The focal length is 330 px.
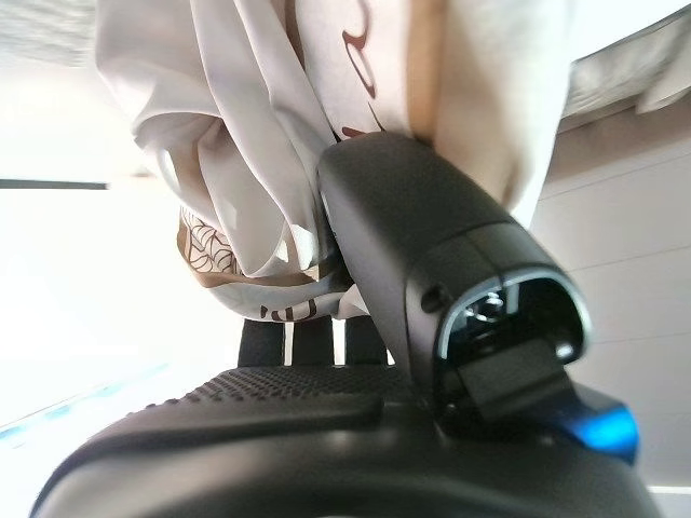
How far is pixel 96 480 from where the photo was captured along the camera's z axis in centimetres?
4.5

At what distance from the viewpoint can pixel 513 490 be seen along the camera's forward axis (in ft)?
0.129

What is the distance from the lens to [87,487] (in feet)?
0.148

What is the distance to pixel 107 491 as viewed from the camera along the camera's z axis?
0.044 meters

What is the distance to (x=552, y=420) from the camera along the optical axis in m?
0.045

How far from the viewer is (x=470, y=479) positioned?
40mm

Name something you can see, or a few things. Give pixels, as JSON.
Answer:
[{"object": "cloth", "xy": [303, 128]}]
